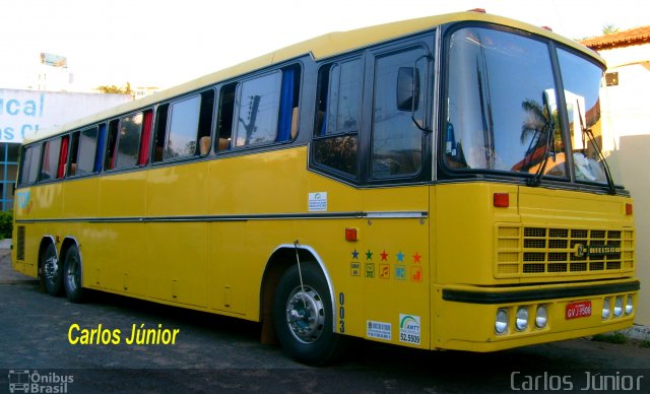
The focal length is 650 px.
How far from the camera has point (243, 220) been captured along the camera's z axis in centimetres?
742

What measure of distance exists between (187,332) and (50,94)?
19.5 m

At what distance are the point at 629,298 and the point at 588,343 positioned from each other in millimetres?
2318

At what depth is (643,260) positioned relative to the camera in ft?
27.9

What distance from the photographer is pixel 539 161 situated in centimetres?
546

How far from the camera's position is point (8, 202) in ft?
86.5

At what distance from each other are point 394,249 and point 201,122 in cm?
384

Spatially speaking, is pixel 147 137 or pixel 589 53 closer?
pixel 589 53

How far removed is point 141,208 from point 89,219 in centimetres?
206

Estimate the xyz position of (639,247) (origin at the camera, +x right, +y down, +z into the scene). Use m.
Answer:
(4.15, 0.66, 8.55)

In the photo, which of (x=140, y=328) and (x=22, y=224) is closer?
(x=140, y=328)

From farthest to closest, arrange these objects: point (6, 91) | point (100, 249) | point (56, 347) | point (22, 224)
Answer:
point (6, 91) > point (22, 224) > point (100, 249) > point (56, 347)

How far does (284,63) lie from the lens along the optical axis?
716cm

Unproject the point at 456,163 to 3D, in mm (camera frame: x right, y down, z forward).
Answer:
(1045, -262, 5148)

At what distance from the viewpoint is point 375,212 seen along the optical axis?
576 cm

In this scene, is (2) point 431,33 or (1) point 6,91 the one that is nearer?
(2) point 431,33

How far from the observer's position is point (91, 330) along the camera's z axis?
345 inches

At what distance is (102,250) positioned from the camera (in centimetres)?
1070

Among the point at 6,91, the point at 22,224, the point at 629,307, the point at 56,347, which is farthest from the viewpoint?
the point at 6,91

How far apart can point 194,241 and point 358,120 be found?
325cm

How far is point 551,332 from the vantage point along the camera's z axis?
534 cm

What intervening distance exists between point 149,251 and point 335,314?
4.17m

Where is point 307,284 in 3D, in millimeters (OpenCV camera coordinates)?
(-179, 883, 6512)
